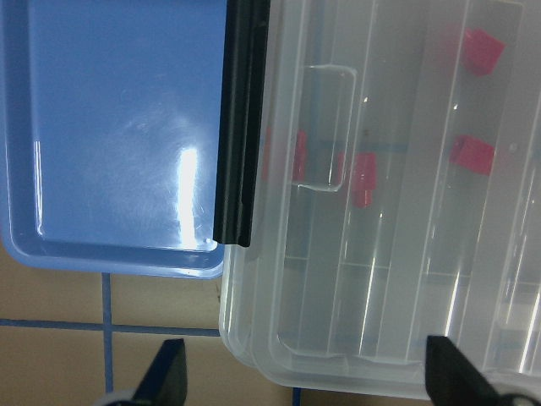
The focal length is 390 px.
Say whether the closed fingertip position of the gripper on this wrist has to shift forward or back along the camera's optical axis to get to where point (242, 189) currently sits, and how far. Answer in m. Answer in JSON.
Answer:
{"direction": "forward", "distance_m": 0.105}

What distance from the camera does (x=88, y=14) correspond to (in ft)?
1.373

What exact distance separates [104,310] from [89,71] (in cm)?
28.2

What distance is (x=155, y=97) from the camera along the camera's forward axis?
433mm

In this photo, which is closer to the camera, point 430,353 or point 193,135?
point 430,353

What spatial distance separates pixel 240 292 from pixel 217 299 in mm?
197

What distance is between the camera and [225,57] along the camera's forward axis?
0.255 m

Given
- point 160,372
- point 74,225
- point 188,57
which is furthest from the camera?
point 74,225

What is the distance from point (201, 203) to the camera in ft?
1.493

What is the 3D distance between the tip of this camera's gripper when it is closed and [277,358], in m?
0.161

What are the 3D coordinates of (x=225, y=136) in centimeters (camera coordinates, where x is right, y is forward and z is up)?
(-3.2, 26.1, 4.5)

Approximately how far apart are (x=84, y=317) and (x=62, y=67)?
29.6cm

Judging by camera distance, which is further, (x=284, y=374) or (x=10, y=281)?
(x=10, y=281)

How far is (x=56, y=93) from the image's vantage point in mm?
433

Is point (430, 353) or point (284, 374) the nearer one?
point (430, 353)

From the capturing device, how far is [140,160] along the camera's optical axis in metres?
0.446

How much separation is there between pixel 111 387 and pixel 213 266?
0.732 feet

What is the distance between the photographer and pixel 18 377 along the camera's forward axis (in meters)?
0.502

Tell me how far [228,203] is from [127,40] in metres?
0.268

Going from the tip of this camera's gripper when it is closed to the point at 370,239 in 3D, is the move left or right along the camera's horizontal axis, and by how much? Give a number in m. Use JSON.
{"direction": "right", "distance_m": 0.103}

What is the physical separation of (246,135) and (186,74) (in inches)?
8.28

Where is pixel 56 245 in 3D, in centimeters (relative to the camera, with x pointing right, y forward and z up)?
(-25.2, 45.6, -4.8)

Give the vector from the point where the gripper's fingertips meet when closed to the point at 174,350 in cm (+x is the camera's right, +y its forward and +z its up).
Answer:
(-4.6, -2.6, 0.8)

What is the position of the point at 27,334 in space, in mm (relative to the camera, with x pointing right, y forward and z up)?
(-308, 490, -163)

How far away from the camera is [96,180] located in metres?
0.451

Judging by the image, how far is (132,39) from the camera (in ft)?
1.387

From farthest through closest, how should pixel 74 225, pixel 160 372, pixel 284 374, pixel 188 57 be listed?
pixel 74 225 → pixel 188 57 → pixel 284 374 → pixel 160 372
